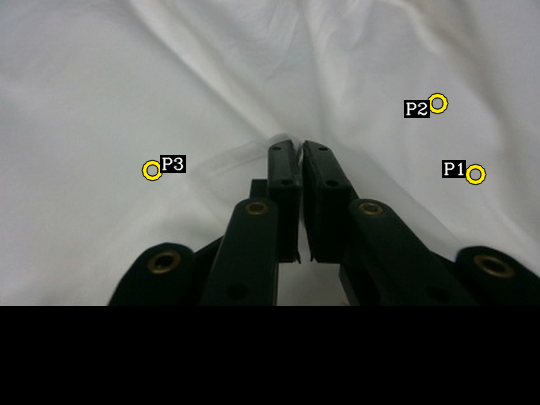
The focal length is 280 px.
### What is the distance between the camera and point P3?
15.3 cm

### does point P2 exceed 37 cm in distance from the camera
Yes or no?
No

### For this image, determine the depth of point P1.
14.9 cm

